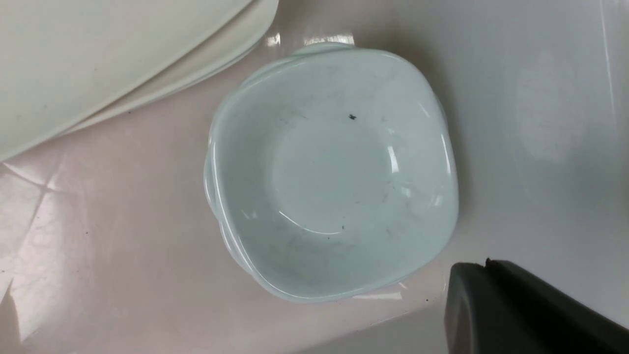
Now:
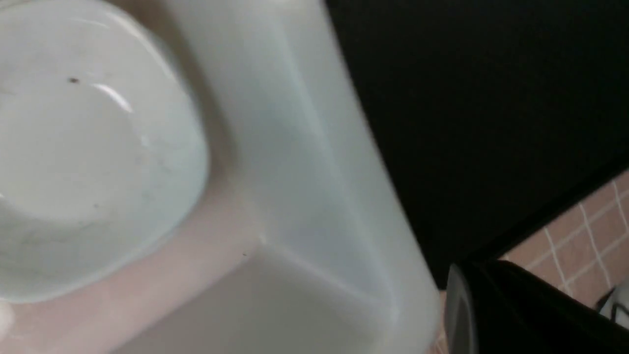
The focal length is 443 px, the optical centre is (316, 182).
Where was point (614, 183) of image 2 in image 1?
out of view
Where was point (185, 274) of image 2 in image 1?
[376, 299]
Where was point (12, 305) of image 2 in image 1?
[238, 289]
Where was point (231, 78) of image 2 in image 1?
[510, 153]
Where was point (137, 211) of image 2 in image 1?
[379, 242]
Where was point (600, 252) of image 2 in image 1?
out of view
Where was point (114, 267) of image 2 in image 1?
[358, 288]
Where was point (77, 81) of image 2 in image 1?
[355, 119]
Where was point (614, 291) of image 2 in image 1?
out of view
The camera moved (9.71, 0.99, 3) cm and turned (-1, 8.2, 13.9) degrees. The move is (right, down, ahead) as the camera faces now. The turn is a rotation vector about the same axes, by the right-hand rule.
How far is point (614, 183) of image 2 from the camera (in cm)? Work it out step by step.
Match in image 1: out of view, so can't triangulate
Estimated depth ≈ 42.1 cm
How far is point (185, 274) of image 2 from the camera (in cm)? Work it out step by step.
Match in image 1: (376, 299)
Lens distortion: small
Corrected for the turn = (376, 299) rotated by (1, -8.2, -13.9) degrees = (338, 279)
Parallax in x = 338 - 185 = 153 px
Pixels from centre = 338 - 316 = 22 px
Depth = (focal length · move right - pixels from centre · move ahead) / parallax = (443 · 9.71 - 22 · 3) / 153 = (4301.53 - 66) / 153 = 4235.53 / 153 = 27.7 cm
